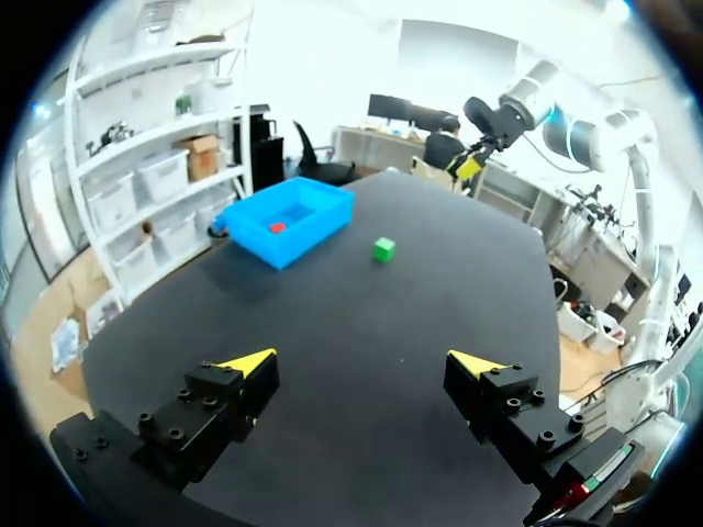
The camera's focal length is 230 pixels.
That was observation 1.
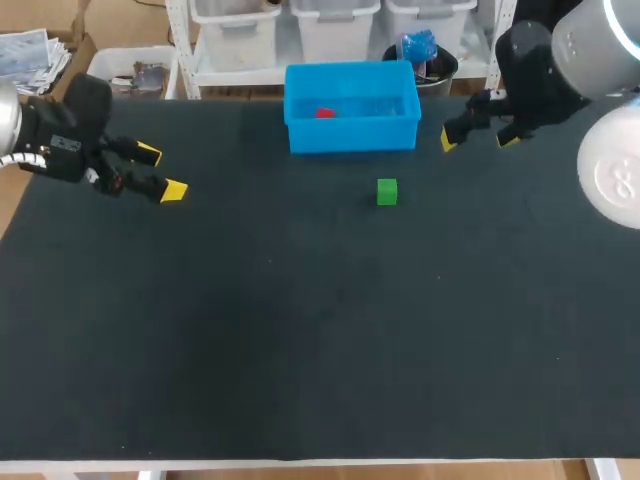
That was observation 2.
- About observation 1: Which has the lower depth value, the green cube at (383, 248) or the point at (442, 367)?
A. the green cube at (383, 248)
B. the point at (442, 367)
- B
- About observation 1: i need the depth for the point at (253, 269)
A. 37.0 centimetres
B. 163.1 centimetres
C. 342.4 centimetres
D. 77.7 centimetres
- A
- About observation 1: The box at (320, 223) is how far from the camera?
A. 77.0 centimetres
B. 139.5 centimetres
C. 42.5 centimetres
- C
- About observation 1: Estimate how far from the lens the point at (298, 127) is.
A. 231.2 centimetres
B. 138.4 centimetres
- B
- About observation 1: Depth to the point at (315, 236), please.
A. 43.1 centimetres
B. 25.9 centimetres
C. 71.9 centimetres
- A
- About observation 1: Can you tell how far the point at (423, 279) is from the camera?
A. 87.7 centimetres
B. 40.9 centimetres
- B
